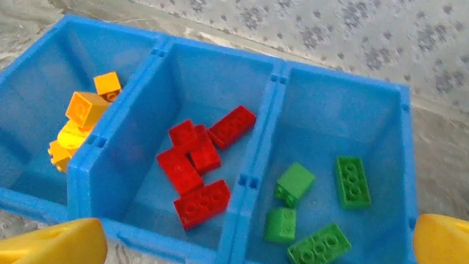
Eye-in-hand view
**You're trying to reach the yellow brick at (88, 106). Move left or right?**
left

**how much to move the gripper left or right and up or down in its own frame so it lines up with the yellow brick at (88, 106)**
left: 19.1 cm and down: 7.0 cm

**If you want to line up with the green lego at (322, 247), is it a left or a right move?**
right

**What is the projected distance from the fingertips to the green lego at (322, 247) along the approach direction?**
about 17.2 cm

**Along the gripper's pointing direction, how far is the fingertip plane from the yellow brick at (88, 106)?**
about 25.4 cm

